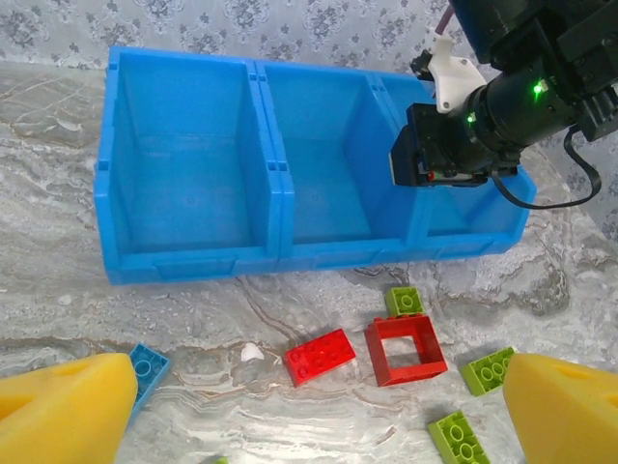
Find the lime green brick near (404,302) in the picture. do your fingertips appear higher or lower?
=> lower
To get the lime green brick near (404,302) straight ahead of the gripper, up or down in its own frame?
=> down
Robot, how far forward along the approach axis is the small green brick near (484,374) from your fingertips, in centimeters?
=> 22.7cm
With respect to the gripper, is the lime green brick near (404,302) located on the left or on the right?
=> right
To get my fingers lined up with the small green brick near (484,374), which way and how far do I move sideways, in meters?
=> 0.176m to the right
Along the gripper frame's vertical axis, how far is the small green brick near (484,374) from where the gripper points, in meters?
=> 0.235m down
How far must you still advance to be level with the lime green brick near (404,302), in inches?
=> 11.1in
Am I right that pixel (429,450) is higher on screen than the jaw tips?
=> no
